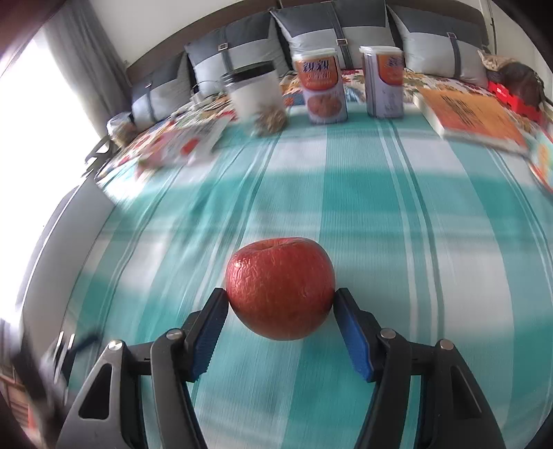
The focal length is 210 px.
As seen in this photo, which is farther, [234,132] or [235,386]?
[234,132]

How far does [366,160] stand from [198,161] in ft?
0.85

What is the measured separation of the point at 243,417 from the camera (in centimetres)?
10.7

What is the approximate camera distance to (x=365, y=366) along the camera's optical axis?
0.06 metres

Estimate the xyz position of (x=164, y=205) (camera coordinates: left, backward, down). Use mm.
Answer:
(171, -280, -47)

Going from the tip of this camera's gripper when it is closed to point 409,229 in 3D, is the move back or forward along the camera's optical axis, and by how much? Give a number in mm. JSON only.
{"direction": "forward", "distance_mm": 27}

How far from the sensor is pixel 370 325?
0.08 meters

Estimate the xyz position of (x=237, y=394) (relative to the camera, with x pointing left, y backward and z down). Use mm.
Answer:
(30, -119, 112)

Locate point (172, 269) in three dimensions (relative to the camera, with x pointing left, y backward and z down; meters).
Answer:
(0.112, -0.202, 0.034)

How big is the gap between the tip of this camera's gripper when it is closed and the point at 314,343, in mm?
41

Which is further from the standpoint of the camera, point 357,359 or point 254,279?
point 254,279

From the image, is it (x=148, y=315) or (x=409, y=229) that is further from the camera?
(x=148, y=315)

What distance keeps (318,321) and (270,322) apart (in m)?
0.03

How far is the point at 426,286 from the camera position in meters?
0.13

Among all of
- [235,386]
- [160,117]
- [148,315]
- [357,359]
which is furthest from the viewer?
[160,117]

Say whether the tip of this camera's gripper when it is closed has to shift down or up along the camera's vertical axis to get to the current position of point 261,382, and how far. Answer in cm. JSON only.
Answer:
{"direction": "down", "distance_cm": 6.4}

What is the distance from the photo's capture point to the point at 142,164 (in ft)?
1.13

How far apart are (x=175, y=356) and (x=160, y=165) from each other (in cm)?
39.0

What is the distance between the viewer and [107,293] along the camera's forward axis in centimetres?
21.4

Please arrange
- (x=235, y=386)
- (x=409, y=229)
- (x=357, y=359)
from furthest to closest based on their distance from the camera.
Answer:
(x=409, y=229) > (x=235, y=386) > (x=357, y=359)

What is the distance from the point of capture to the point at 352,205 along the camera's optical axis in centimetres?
18.7

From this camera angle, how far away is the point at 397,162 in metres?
0.20

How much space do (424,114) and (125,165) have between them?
77.4cm

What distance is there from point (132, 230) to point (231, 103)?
73.8 centimetres

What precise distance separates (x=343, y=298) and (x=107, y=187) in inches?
26.78

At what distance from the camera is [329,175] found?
218 millimetres

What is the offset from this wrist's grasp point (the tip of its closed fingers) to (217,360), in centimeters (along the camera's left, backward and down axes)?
(4.9, -0.8, 5.7)
